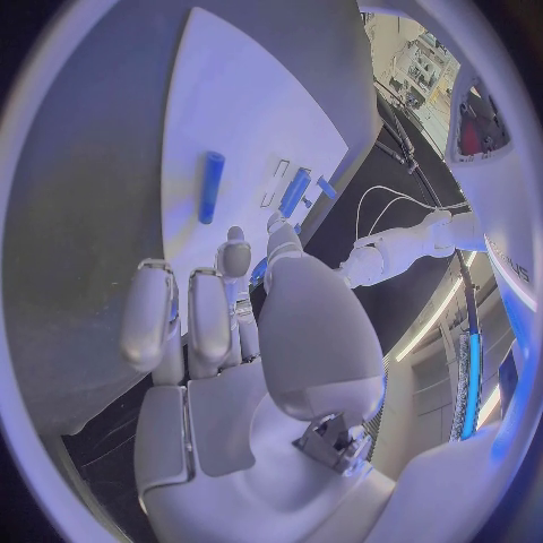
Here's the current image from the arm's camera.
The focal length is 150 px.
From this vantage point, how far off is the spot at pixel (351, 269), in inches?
About 14.8 in.
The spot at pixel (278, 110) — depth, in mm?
About 111 mm.
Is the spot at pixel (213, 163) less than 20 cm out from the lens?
Yes.
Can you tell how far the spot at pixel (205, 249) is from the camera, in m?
About 0.179 m.
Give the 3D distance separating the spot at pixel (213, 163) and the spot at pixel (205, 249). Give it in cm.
About 10.1 cm.
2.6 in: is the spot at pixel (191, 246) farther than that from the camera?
Yes.
